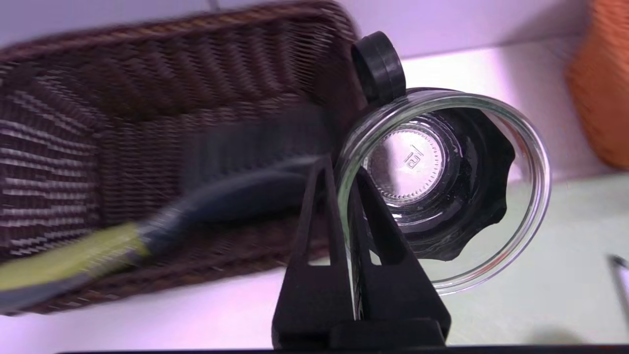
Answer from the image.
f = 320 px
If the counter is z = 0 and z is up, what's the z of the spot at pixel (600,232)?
approximately 0.0 inches
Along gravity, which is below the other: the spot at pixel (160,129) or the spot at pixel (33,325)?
the spot at pixel (33,325)
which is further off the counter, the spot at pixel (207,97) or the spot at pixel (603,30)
the spot at pixel (603,30)
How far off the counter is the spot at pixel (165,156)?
approximately 1.0 inches
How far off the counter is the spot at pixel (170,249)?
approximately 3.4 inches
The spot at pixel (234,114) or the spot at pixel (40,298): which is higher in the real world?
the spot at pixel (40,298)
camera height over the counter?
approximately 12.5 inches
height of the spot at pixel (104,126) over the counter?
approximately 1.3 inches
